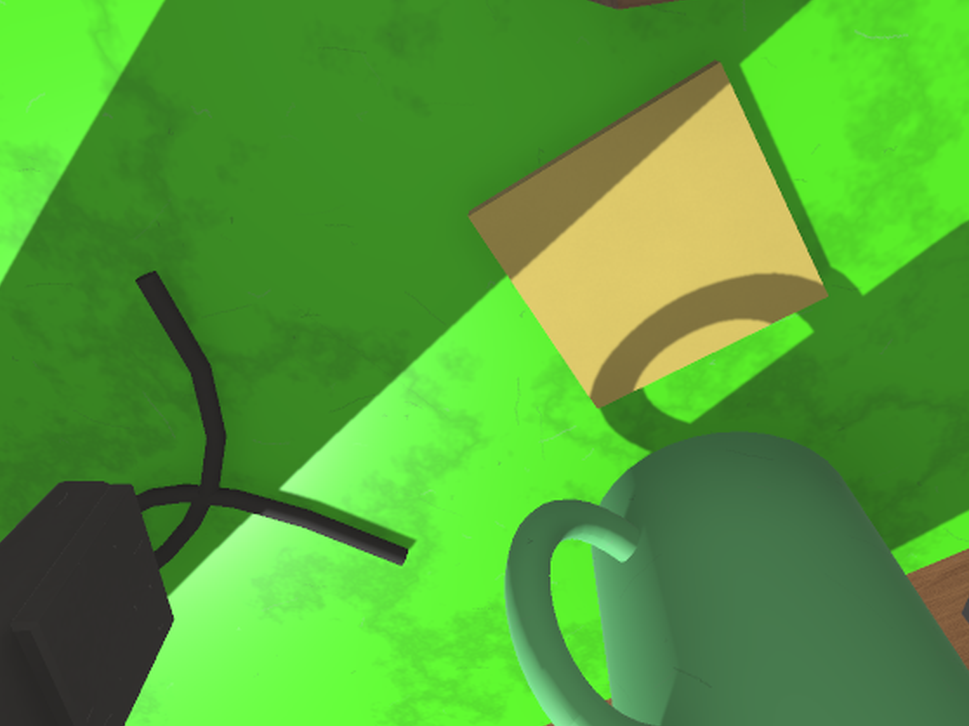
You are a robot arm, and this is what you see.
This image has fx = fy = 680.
lateral/vertical alignment correction for the spot at (x=391, y=18)
Use a full sentence.
Answer:
To point right at the spot at (x=391, y=18), I need to shift 3.0 cm left and 5.1 cm up.
Compute the distance along the gripper's forward axis from the finger tips to the mug located at (x=738, y=608). Use a full sentence.
Answer:
Depth-wise, along the approach, the mug located at (x=738, y=608) lies in front of the fingers by 4.1 cm.
left or right of the gripper, the spot at (x=959, y=82)? Use a full sentence.
Answer:
To bring the tool in line with the spot at (x=959, y=82), nudge it right.
Operator question: is the tile located at (x=653, y=240) to the gripper's left in this view?
Answer:
No
am I lined up on the mug located at (x=738, y=608) to within 3 cm
Answer:
No
please estimate depth for the tile located at (x=653, y=240)
Use a full sentence.
Answer:
The distance from the camera to the tile located at (x=653, y=240) is 16.3 cm.
How far does the TCP still need to travel forward to reach the level of the spot at (x=391, y=18)? Use a full sentence.
Answer:
To be level with the spot at (x=391, y=18), the gripper must still advance 10.3 cm.
